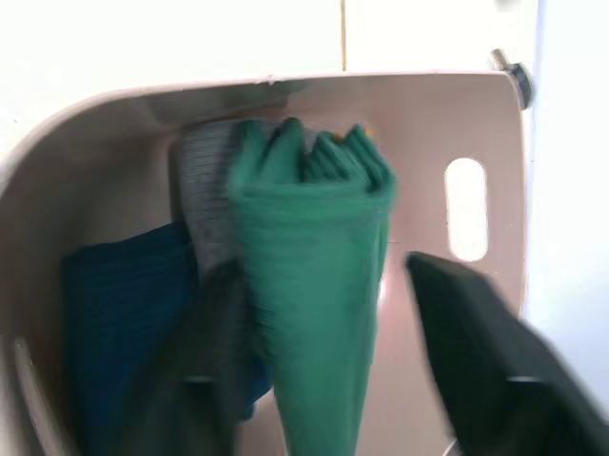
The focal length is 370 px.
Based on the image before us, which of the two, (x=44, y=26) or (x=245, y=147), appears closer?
(x=245, y=147)

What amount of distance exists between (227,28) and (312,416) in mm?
181

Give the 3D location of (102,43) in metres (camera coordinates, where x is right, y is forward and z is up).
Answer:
(-0.084, 0.154, 0.077)

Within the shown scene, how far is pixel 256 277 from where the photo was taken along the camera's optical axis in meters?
0.090

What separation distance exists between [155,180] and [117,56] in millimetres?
58

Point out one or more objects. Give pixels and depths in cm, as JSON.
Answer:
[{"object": "dark blue sock", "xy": [123, 313], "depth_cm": 11.8}, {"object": "grey sock", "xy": [206, 190], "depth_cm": 12.3}]

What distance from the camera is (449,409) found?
7.4 cm

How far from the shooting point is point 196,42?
0.586 ft

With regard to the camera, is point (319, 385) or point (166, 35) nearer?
point (319, 385)

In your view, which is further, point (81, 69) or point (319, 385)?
point (81, 69)

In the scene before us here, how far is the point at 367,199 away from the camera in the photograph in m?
0.096

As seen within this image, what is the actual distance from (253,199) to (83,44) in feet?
0.403

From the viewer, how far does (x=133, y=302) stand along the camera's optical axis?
0.398ft

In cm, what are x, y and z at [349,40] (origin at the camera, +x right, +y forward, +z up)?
(3.1, 24.8, 12.5)

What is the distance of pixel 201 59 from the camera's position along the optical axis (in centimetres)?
18.0

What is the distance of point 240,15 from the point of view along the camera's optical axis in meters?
0.192

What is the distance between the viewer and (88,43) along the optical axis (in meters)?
0.150

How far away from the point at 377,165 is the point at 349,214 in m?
0.027
